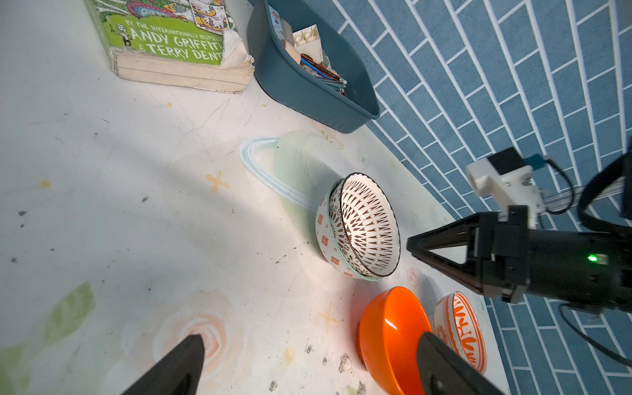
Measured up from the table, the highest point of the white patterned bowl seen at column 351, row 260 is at 7 centimeters.
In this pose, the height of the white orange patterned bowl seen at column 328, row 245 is 5 centimeters.
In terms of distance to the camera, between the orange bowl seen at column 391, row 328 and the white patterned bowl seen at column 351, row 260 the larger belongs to the orange bowl.
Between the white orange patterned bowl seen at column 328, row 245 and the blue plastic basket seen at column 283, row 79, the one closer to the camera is the white orange patterned bowl.
